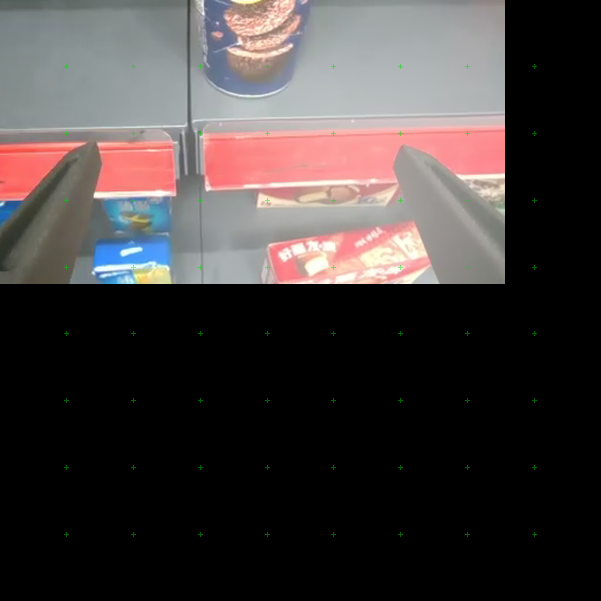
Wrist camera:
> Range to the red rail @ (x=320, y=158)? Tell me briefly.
Around 258 mm.
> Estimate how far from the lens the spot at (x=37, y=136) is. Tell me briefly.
It's about 238 mm away.
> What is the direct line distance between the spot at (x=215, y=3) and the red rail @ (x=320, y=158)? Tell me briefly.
Approximately 117 mm.
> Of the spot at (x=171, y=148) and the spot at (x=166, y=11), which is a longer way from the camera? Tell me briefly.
The farther one is the spot at (x=166, y=11).
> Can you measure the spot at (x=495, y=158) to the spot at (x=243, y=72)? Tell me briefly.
I get 183 mm.
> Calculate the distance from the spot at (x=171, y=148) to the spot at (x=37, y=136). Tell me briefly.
87 mm or so.
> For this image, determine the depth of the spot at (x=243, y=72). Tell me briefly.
Looks like 248 mm.
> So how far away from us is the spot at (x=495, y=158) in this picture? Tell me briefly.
It's 273 mm away.
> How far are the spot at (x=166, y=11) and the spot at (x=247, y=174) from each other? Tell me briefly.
roughly 166 mm
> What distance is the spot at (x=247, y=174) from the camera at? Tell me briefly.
I'd estimate 257 mm.
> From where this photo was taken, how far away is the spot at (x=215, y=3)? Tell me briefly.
I'd estimate 218 mm.
